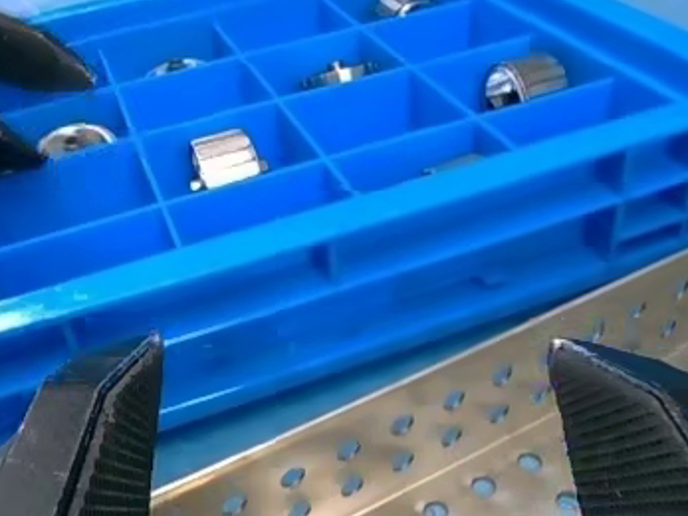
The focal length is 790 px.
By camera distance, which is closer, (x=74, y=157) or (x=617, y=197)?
(x=617, y=197)

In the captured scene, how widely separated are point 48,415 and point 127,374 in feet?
0.041

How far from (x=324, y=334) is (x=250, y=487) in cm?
5.5

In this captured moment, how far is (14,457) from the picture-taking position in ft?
0.222

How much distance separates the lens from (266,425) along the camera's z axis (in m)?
0.217

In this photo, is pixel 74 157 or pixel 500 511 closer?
pixel 500 511

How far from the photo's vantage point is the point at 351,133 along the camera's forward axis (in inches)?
12.16

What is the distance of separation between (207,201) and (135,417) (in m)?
0.165

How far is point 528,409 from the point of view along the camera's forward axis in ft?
0.684

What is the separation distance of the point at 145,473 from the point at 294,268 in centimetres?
11.2

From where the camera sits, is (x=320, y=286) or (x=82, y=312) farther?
(x=320, y=286)

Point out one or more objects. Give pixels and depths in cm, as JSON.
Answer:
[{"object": "blue tray", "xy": [234, 306], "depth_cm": 19.4}]

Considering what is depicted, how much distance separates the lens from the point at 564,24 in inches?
12.37

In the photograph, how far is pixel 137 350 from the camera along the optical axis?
0.091 m

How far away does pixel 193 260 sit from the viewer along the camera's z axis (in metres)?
0.185

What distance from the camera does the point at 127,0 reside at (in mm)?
353

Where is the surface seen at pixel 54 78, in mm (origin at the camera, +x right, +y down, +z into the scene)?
(-121, -74, 315)

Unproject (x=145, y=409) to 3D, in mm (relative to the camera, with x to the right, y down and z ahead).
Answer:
(-24, 18, 90)
